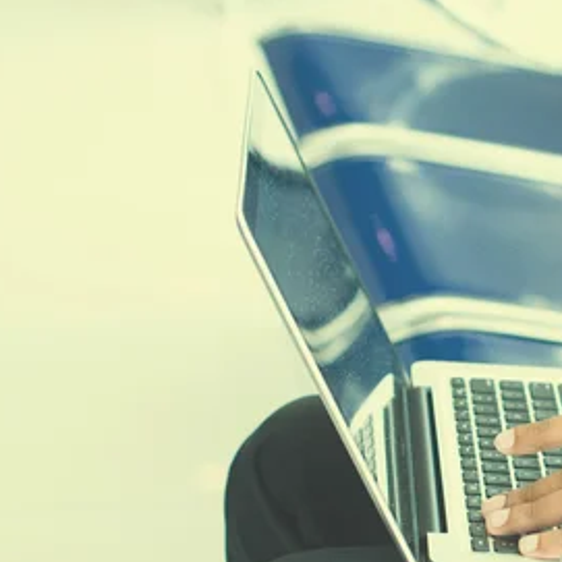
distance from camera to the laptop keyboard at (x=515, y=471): 1.4 m.
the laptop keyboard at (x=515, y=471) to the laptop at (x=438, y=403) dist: 0.1 m.
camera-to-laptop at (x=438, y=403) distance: 1.4 m.
